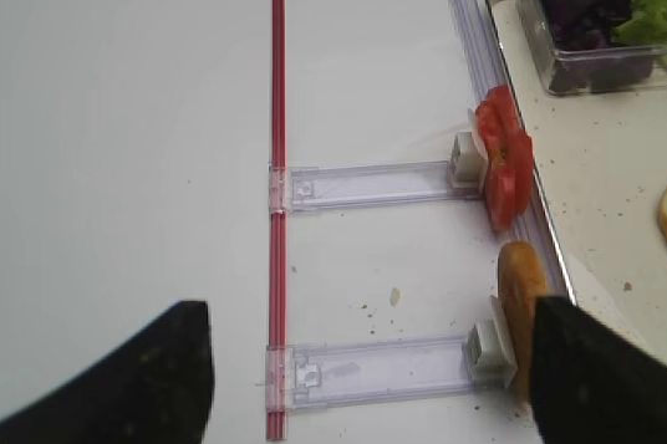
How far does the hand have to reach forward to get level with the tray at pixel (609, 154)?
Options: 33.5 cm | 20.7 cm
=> 33.5 cm
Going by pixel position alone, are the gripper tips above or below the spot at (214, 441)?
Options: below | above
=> above
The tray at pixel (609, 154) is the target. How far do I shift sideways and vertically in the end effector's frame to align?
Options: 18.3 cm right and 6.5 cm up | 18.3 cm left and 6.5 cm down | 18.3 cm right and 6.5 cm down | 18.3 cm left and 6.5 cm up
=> 18.3 cm right and 6.5 cm down
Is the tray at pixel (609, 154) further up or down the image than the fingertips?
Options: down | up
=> up
